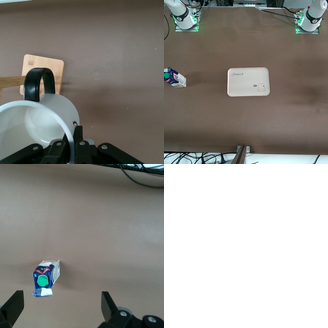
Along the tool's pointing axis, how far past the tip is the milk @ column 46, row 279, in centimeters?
22.7 cm

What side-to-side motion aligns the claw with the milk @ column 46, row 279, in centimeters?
6.6 cm to the left

